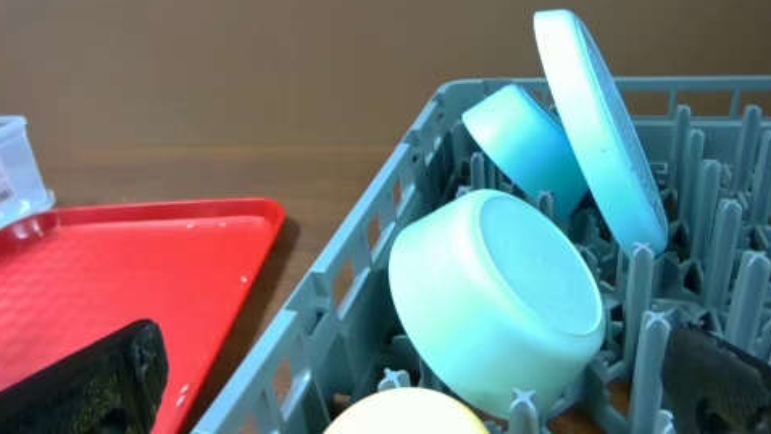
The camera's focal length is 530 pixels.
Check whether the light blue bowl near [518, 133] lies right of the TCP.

yep

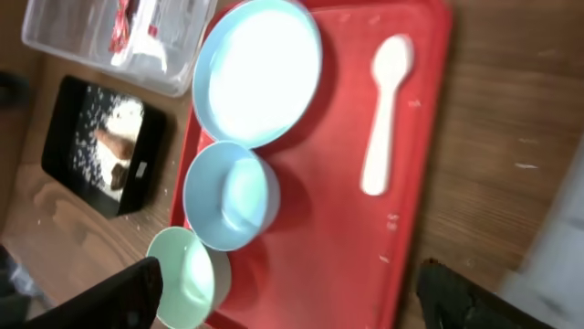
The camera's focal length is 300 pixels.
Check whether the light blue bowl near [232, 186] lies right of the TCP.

nope

